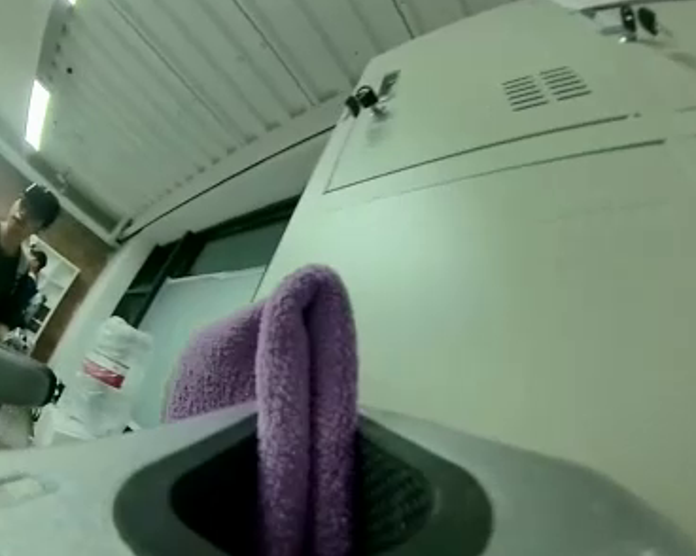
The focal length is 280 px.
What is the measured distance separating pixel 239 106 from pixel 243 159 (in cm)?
41.0

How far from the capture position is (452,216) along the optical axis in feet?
0.561

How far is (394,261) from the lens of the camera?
6.85 inches

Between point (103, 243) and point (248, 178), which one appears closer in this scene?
point (248, 178)

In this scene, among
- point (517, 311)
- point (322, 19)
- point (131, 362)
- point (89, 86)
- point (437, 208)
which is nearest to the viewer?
point (517, 311)

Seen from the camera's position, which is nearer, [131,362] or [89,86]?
[131,362]

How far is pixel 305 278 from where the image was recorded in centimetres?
9.0

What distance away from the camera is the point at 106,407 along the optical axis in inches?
33.91

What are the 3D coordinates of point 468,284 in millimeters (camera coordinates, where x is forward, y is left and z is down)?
(141, -61, 4)

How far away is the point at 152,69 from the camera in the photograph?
1.517 metres

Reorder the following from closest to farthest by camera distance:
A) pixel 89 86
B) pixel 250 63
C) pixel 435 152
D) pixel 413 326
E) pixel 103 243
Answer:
pixel 413 326
pixel 435 152
pixel 250 63
pixel 89 86
pixel 103 243

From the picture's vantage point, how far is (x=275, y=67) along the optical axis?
147.0 cm

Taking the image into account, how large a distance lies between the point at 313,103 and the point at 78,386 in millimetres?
1999

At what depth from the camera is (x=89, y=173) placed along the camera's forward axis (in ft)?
9.089

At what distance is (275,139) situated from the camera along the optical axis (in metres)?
1.833

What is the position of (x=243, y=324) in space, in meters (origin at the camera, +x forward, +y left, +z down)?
(0.122, 0.046, 0.021)

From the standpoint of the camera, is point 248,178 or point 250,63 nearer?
point 250,63

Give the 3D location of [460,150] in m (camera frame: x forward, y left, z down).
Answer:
(0.202, -0.088, -0.096)

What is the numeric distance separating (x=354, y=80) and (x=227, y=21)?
86.1cm

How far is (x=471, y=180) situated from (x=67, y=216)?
5093mm

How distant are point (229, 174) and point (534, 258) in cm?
232.7

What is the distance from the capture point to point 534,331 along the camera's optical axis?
11.3 cm

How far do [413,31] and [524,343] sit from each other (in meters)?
1.703
